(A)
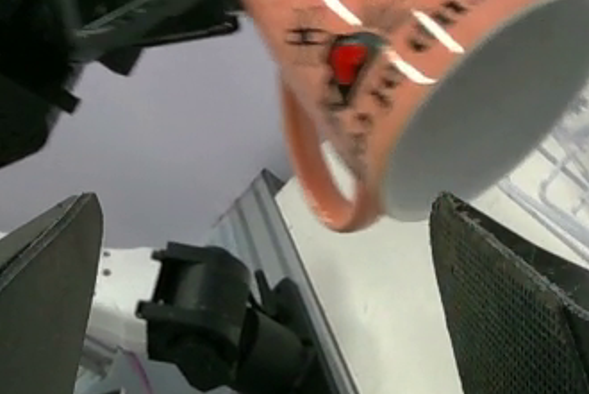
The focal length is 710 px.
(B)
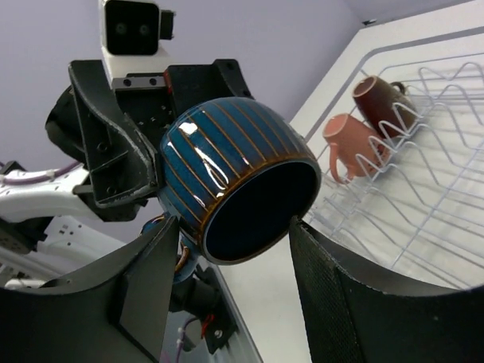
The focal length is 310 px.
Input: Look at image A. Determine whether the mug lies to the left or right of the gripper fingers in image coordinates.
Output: Right
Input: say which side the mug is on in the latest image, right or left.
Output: Right
